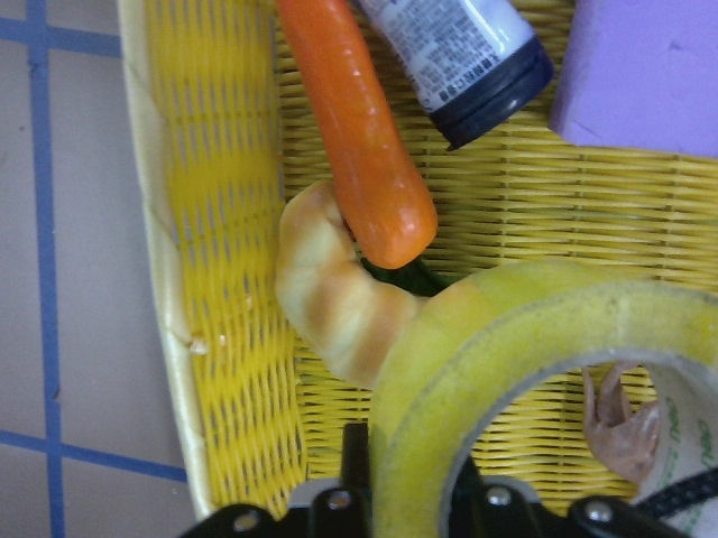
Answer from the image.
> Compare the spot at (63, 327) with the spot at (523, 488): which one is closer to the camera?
the spot at (523, 488)
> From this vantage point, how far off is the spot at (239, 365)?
249 mm
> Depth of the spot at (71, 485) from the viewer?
336 mm
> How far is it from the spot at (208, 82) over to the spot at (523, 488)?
180 mm
